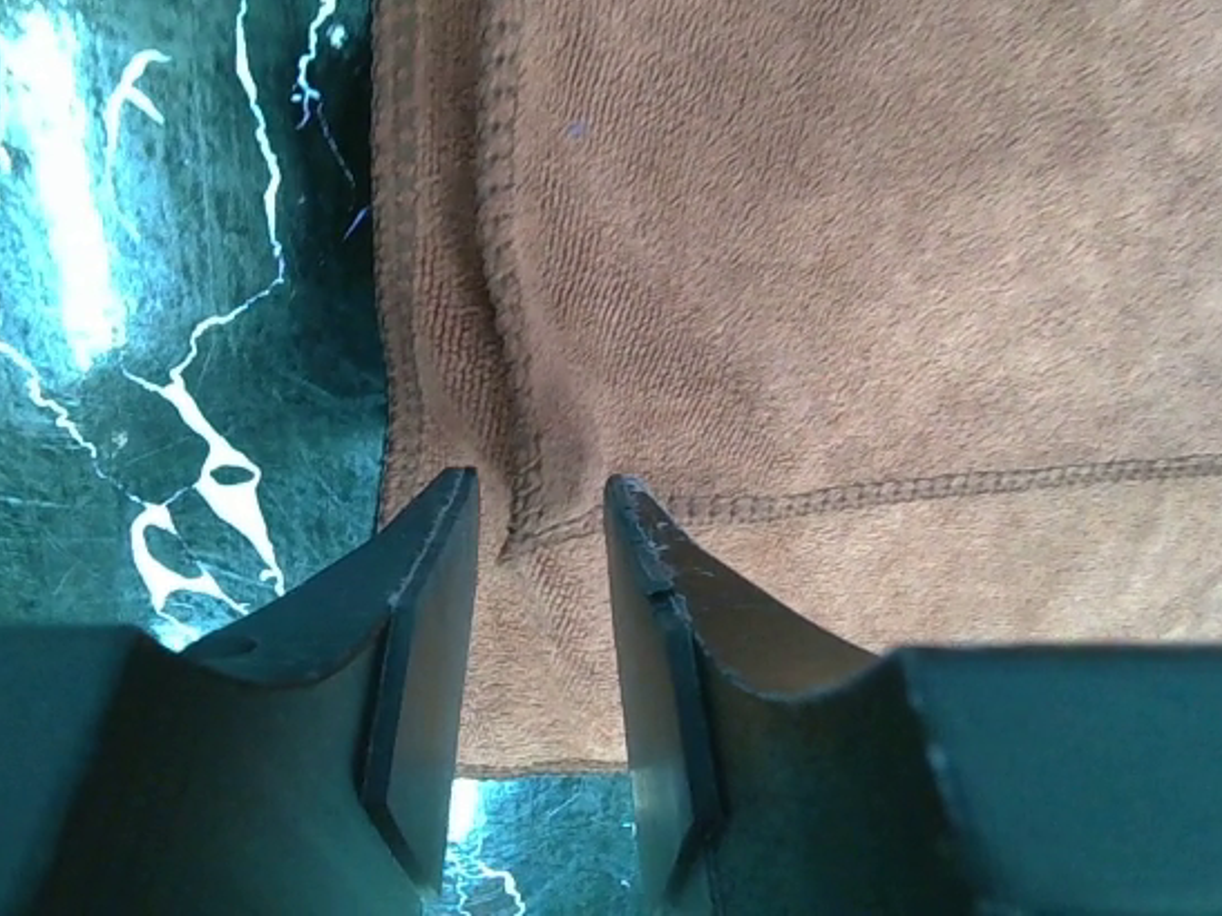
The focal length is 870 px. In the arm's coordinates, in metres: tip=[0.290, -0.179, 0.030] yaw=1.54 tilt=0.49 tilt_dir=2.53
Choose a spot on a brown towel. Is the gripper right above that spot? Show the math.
Brown towel: at (820, 177)
Spot straight below the gripper: (522, 462)
Offset right in the image: about 0.056 m
Offset up in the image: about 0.050 m
Image right, in the arm's axes = (cos(yaw), sin(yaw)) = (cos(1.54), sin(1.54)) = (0.031, 1.000)
Image up, in the arm's axes = (-sin(yaw), cos(yaw)) = (-1.000, 0.031)
Move = offset right * image right + offset up * image up = 0.056 * (0.031, 1.000) + 0.050 * (-1.000, 0.031) = (-0.048, 0.058) m
New position = tip + move = (0.290, -0.179) + (-0.048, 0.058) = (0.242, -0.121) m
Length of the move = sqrt((-0.048)^2 + 0.058^2) = 0.075 m
Lined up (within 0.02 m)? 0.075 >= 0.02, so no
